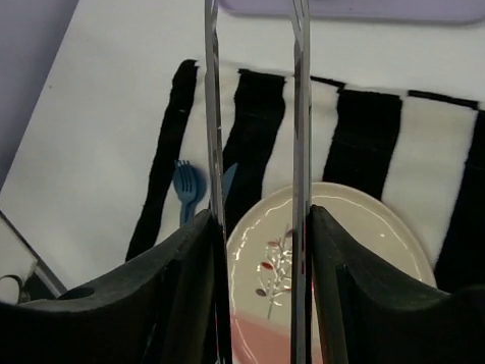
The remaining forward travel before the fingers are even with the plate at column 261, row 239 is 11.7 cm.
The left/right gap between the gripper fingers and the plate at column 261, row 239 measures 1.1 cm to the left.
